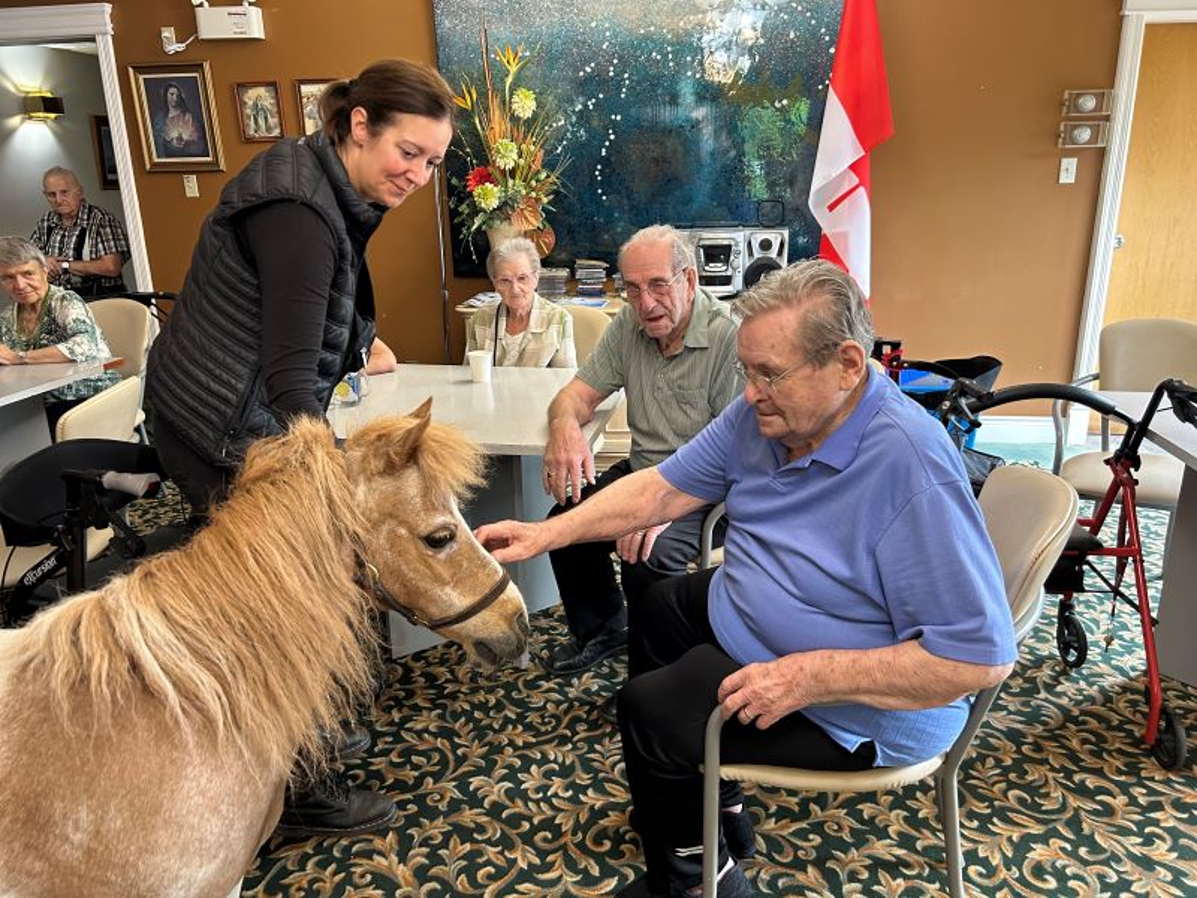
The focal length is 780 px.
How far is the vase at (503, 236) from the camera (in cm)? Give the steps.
Opposite edges: (489, 246), (522, 231)
Physical size ≈ 19.2 cm
Size in the image = √((522 − 489)² + (246 − 231)²) = 36 px
Depth = focal length × physical size / size in the image = 780 × 19.2 / 36 = 416.0 cm
